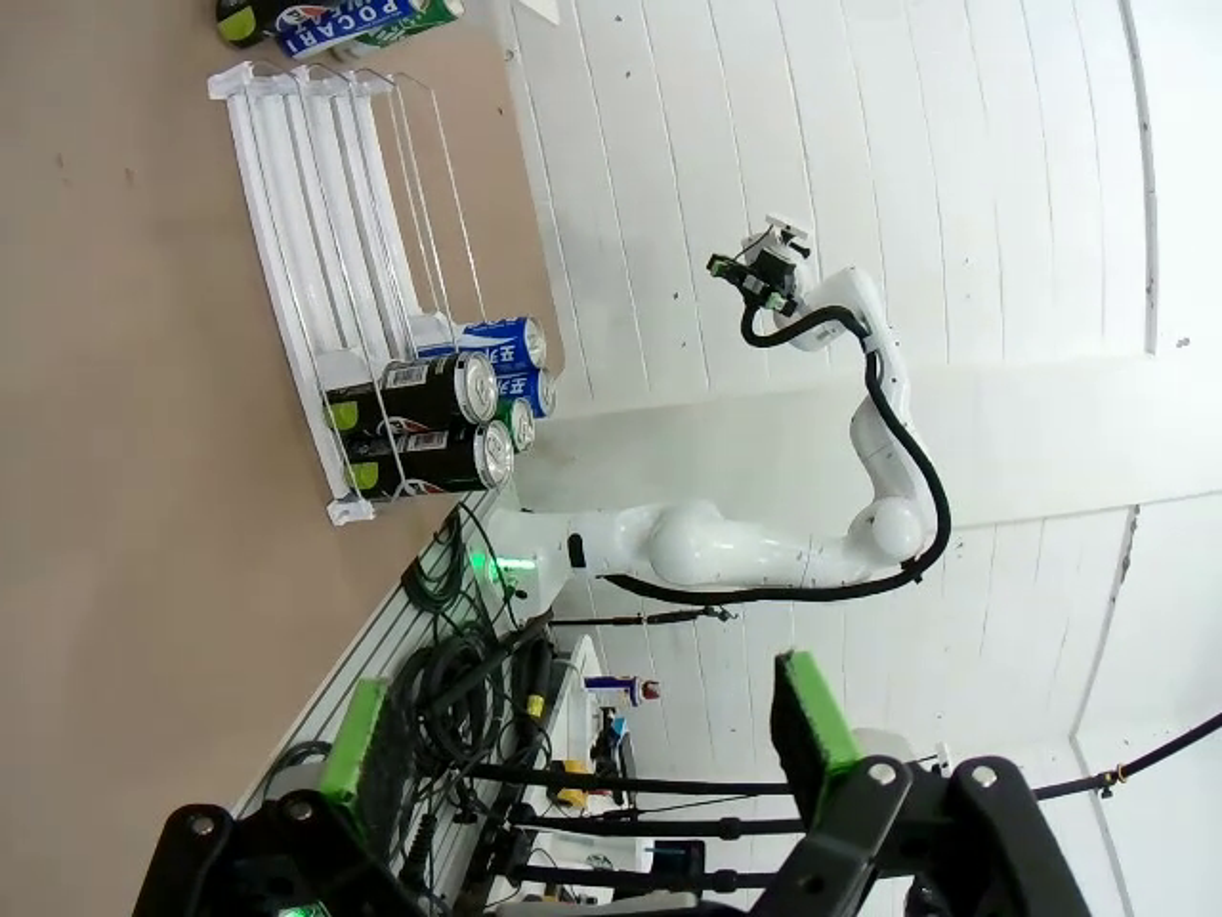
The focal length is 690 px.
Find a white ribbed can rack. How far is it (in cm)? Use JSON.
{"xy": [308, 123], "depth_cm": 51.8}
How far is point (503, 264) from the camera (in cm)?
95.1
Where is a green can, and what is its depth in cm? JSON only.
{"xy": [367, 48], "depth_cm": 56.5}
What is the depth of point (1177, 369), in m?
1.73
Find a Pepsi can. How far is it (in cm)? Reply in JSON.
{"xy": [510, 342], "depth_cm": 63.9}
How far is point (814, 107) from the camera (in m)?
1.73
